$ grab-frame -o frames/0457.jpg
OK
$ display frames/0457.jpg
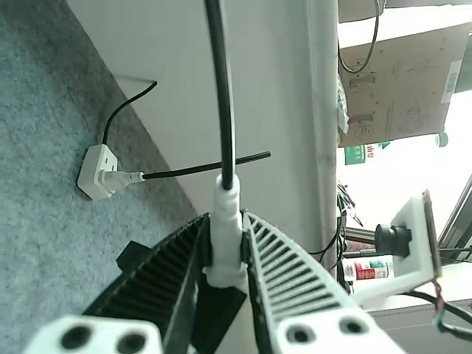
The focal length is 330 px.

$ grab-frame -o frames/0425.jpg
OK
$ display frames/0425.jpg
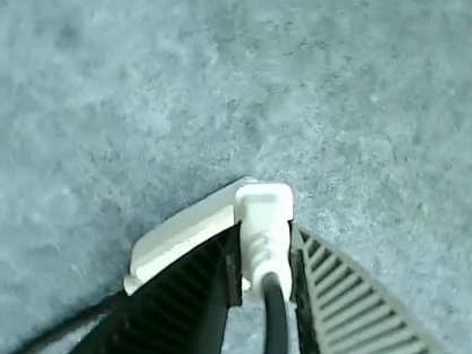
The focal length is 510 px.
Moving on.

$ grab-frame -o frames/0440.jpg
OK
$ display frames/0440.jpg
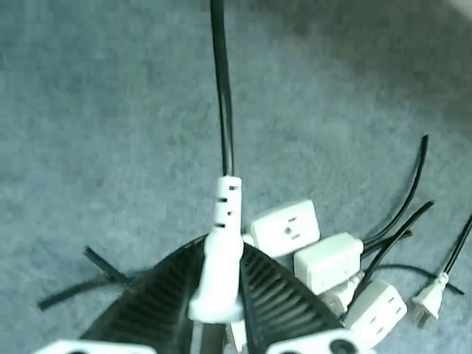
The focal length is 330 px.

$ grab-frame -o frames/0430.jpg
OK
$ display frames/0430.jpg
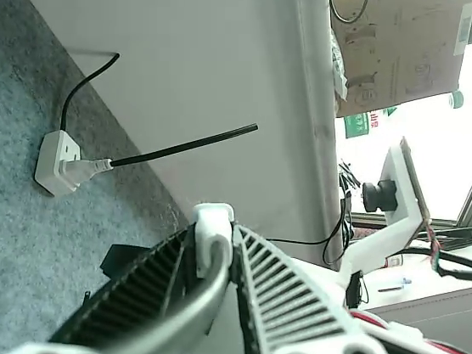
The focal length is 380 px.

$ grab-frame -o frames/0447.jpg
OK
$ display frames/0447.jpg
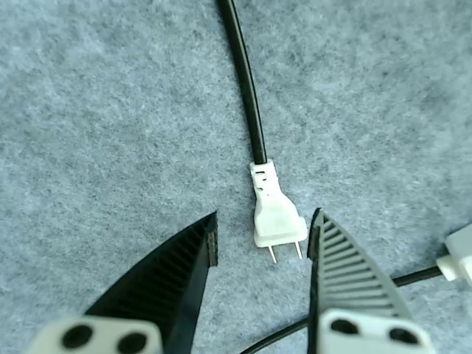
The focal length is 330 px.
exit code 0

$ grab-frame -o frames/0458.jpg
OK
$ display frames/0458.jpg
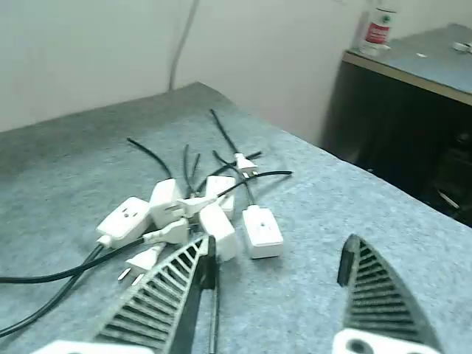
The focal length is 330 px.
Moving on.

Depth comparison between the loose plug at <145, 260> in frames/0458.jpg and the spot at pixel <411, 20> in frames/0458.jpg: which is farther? The spot at pixel <411, 20> in frames/0458.jpg.
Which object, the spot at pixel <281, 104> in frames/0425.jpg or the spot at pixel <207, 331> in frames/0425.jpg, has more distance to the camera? The spot at pixel <281, 104> in frames/0425.jpg.
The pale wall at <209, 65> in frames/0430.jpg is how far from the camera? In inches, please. ~17.3 in.
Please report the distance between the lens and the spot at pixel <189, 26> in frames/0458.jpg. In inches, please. ~22.6 in.
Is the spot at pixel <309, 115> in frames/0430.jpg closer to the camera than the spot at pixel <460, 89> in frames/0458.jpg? Yes.
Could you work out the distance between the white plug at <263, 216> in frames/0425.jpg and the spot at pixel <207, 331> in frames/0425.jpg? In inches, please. ~1.5 in.
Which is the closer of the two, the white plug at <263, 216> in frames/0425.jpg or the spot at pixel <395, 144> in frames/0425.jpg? The white plug at <263, 216> in frames/0425.jpg.
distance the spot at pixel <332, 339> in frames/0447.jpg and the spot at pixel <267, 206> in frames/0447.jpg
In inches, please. ~3.1 in.
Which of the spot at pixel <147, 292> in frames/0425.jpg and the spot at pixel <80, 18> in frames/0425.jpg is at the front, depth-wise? The spot at pixel <147, 292> in frames/0425.jpg.
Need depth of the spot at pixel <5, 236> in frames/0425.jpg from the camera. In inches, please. ~6.9 in.
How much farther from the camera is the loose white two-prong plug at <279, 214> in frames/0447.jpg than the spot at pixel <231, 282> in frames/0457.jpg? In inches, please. 0.9 in.
